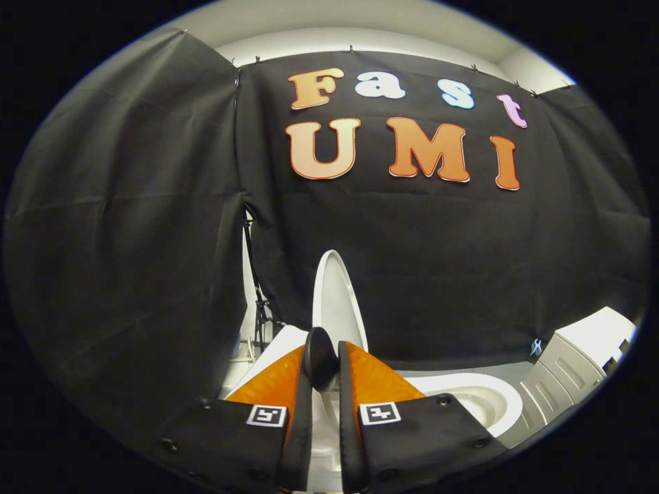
I want to know how far the surface at (214, 121) is from the surface at (355, 103). Use m.
=> 0.699
Who's farther from the camera here, the surface at (214, 121) or the surface at (423, 341)?
=> surface at (423, 341)
Quick one: the surface at (401, 318) nearer the lens than the surface at (180, 182)? Yes or no?
=> no
From this vantage point, how far off is the surface at (157, 359), in m?
=> 0.565
